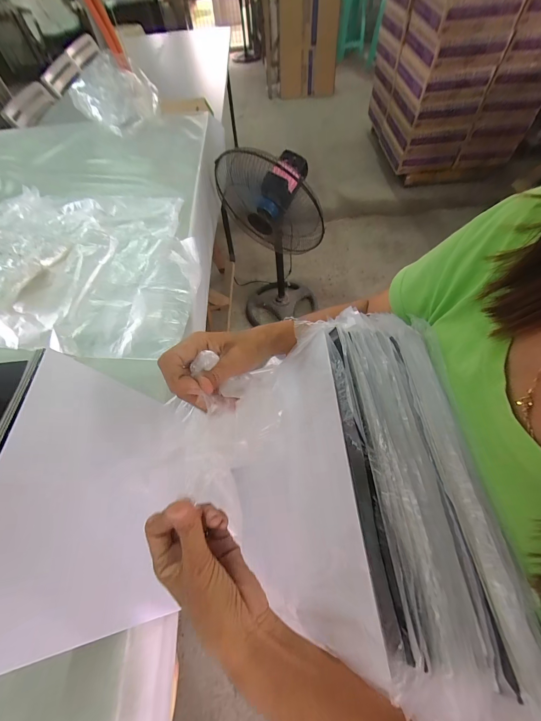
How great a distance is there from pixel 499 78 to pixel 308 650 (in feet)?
6.975

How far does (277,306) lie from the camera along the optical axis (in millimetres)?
1455

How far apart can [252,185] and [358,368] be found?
78.8cm

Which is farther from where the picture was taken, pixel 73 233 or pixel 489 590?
pixel 73 233

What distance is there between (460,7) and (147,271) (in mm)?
1724

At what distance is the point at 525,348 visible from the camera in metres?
0.177

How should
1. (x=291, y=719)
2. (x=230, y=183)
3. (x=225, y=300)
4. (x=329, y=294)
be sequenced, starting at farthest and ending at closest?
(x=329, y=294), (x=225, y=300), (x=230, y=183), (x=291, y=719)

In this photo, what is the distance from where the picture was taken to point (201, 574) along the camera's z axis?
20.6 centimetres

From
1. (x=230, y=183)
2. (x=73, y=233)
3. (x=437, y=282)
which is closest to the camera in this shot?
(x=437, y=282)

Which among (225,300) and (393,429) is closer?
(393,429)

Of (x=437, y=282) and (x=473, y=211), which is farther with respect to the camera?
(x=473, y=211)

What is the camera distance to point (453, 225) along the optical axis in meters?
1.632

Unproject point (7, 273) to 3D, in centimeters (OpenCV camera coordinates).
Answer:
(-47.7, -15.7, 50.7)

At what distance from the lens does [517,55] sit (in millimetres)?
1231

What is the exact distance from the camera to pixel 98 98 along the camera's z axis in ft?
2.740

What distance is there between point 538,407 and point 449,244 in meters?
0.170

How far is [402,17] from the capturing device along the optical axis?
1.380 metres

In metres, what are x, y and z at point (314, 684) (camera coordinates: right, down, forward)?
(0.032, 0.234, 0.202)

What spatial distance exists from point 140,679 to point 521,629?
36.8cm

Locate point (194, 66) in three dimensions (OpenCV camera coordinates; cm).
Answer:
(-54.5, -209.6, 199.5)

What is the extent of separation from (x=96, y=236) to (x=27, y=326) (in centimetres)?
23.8

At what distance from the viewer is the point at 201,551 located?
0.212 m

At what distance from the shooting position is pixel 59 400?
0.970 feet
